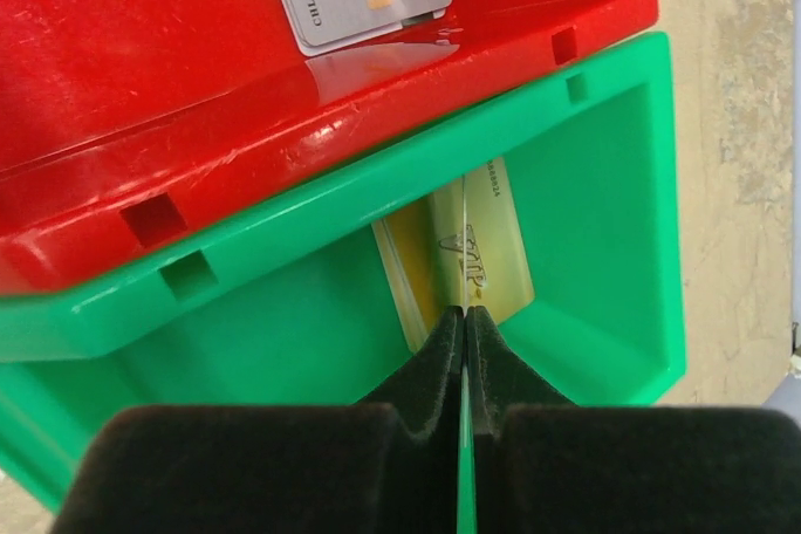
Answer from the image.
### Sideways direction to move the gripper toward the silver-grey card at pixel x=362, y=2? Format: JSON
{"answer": "left"}

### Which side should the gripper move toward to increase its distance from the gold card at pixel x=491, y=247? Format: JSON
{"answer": "left"}

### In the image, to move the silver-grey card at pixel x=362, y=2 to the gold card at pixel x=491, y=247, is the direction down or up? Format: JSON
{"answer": "down"}

